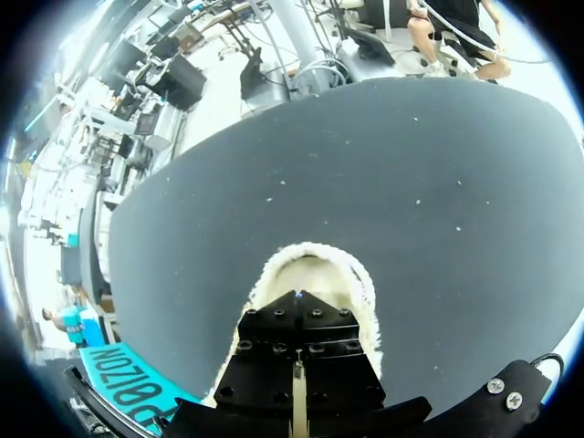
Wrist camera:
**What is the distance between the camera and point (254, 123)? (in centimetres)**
~18.8 cm

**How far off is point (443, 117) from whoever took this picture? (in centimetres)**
~11.9 cm

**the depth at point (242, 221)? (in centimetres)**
~17.3 cm

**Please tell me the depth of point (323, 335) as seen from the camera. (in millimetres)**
~71 mm

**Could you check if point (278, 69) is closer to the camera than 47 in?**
yes

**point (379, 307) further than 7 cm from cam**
yes

